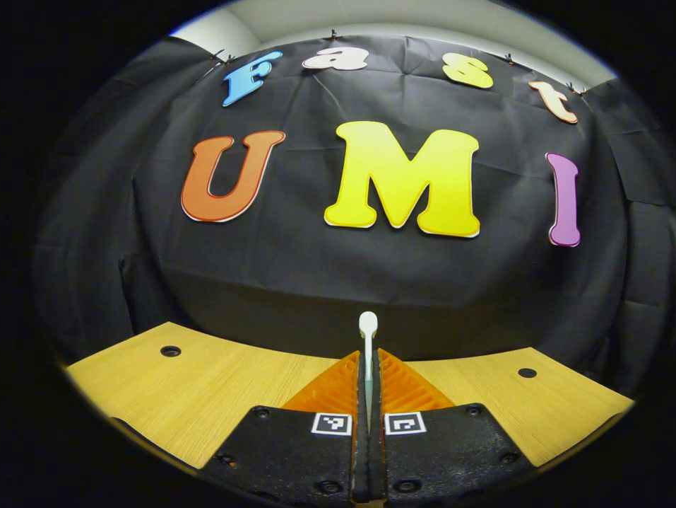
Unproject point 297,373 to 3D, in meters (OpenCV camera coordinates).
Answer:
(-0.084, 0.244, 0.353)

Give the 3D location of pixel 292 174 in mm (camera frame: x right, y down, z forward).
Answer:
(-99, -186, 436)

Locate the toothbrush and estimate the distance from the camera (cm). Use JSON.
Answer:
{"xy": [368, 332], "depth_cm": 15.0}

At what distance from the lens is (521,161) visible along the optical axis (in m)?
0.365

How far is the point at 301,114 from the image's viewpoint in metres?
0.458

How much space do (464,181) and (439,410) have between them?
1.509ft

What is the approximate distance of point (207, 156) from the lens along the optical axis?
0.462 meters

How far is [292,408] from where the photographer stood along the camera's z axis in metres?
0.074

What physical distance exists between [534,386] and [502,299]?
0.773ft

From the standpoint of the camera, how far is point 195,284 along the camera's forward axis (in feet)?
1.390

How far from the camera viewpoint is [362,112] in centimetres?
42.6

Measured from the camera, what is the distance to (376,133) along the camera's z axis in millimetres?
413

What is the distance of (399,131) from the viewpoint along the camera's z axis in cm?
40.8

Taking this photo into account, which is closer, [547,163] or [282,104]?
[547,163]

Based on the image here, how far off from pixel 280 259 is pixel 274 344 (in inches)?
8.00

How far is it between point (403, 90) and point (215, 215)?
578 millimetres
